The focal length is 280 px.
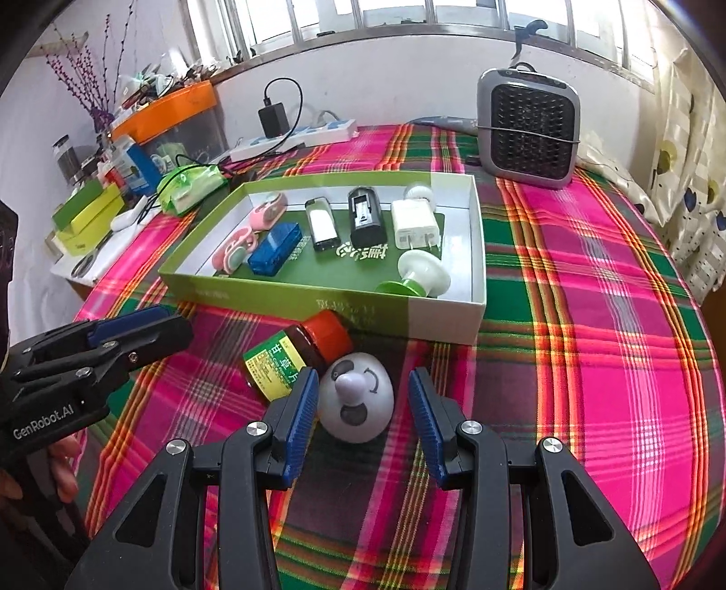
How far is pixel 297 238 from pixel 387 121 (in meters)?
0.416

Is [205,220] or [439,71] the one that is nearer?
[205,220]

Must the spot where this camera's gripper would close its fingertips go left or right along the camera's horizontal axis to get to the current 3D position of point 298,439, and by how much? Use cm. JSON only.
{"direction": "left", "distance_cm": 2.1}

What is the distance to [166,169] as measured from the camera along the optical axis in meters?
0.491

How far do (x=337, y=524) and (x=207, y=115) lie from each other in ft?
2.525

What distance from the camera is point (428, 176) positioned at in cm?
21.7

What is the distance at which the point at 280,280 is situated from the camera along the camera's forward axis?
0.202 meters

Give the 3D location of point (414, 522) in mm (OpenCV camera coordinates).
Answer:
(23, 95, 93)

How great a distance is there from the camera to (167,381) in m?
0.159

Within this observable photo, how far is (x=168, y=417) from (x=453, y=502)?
17.4 cm

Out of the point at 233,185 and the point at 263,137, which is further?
the point at 263,137

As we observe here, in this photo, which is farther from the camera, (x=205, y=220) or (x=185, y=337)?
(x=205, y=220)

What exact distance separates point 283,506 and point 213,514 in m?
0.043

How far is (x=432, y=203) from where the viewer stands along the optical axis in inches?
8.45

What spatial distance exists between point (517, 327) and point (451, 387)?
57 mm

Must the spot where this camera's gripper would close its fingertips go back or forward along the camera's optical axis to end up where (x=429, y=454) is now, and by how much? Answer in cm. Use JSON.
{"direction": "back", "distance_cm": 5.2}

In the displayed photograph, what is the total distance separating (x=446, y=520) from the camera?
91 millimetres

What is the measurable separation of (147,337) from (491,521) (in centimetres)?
14.9

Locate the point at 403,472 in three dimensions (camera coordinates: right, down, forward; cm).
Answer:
(1.9, 7.7, 11.0)

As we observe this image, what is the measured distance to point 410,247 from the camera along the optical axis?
7.97 inches

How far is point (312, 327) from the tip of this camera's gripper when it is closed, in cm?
3.7

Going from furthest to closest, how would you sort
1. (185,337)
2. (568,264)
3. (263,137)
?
(263,137)
(568,264)
(185,337)

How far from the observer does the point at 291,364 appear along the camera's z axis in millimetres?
125

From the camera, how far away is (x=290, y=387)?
12.5cm

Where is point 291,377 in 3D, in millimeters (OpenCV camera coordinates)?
(-33, 34, 125)

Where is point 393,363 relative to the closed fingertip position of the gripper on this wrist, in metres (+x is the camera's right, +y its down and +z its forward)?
(0.016, -0.005, 0.019)

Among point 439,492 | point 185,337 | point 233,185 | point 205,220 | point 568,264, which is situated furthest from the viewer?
point 233,185
